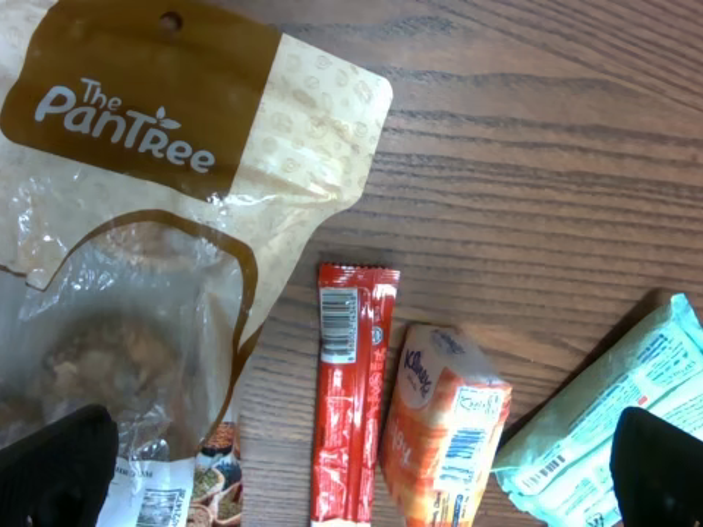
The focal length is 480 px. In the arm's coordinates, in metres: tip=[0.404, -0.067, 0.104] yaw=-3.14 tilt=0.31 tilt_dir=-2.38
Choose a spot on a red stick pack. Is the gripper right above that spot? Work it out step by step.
Red stick pack: at (355, 287)
Where the gripper would land: (295, 283)
Error right in the picture ≈ 0.024 m
Error up in the picture ≈ -0.001 m
Picture right, in the arm's axes = (cos(yaw), sin(yaw)) = (cos(-3.14), sin(-3.14)) = (-1.000, -0.002)
Picture up, in the arm's axes = (-sin(yaw), cos(yaw)) = (0.002, -1.000)
Move = error right × picture right + error up × picture up = 0.024 × (-1.000, -0.002) + (-0.001) × (0.002, -1.000) = (-0.024, 0.001) m
Target = tip + move = (0.404, -0.067) + (-0.024, 0.001) = (0.380, -0.066) m
Distance to move = √((-0.024)² + 0.001²) = 0.024 m
Lined up (within 0.02 m)? 0.024 ≥ 0.02, so no
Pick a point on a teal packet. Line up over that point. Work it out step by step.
Teal packet: at (661, 372)
Where the gripper would land: (295, 283)
Error right in the picture ≈ 0.169 m
Error up in the picture ≈ -0.046 m
Picture right, in the arm's axes = (cos(yaw), sin(yaw)) = (cos(-3.14), sin(-3.14)) = (-1.000, -0.002)
Picture up, in the arm's axes = (-sin(yaw), cos(yaw)) = (0.002, -1.000)
Move = error right × picture right + error up × picture up = 0.169 × (-1.000, -0.002) + (-0.046) × (0.002, -1.000) = (-0.169, 0.046) m
Target = tip + move = (0.404, -0.067) + (-0.169, 0.046) = (0.235, -0.021) m
Distance to move = √((-0.169)² + 0.046²) = 0.175 m
Lined up to begin with (within 0.02 m)? 0.175 ≥ 0.02, so no
